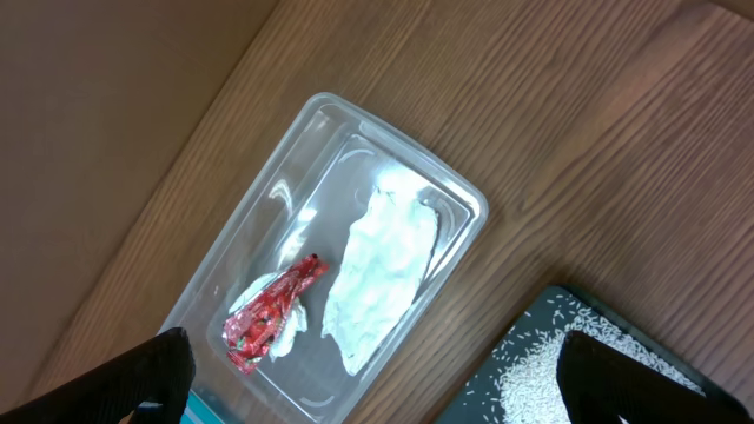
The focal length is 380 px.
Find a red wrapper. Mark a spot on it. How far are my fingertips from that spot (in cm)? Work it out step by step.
Where the fingertips would meet: at (372, 350), depth ~ 9.5 cm
Red wrapper: at (252, 328), depth ~ 40.1 cm
Forward = object depth - fingertip depth = 40.1 - 9.5 = 30.6 cm
Right of the fingertips ~ -12.7 cm
Down from the fingertips ~ 8.9 cm
Distance = sqrt(forward**2 + right**2 + down**2) = sqrt(30.6**2 + (-12.7)**2 + 8.9**2) = 34.3 cm
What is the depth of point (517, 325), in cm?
37.4
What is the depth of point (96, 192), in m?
0.438
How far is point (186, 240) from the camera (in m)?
0.489
